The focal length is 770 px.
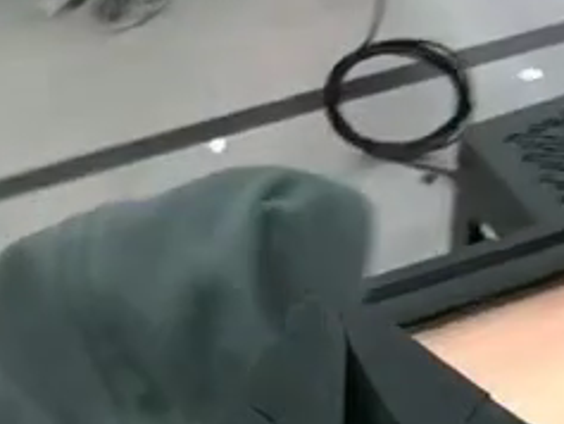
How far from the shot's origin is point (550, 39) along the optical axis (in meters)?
1.83

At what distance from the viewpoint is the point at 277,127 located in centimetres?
171.0

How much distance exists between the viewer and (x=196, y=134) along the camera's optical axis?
1.73 m

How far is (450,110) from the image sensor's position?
163.7 centimetres

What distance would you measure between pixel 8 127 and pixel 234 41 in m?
0.60

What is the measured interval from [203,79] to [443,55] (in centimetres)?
61.7

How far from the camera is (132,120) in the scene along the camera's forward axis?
178.5 centimetres

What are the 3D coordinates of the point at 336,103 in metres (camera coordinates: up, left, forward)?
(0.217, -0.106, 1.539)

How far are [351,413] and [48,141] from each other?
69.68 inches

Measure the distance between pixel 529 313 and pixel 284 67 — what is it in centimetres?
160.0

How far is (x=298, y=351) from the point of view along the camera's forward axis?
8.8cm

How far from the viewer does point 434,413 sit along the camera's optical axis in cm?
7.2

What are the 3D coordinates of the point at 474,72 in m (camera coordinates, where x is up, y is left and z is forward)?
(0.320, -0.438, 1.774)

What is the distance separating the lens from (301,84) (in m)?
1.81

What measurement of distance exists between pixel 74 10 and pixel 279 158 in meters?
0.88

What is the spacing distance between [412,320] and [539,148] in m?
0.50

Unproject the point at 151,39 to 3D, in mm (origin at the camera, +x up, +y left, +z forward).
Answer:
(454, 346, 2005)

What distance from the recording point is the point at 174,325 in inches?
6.95
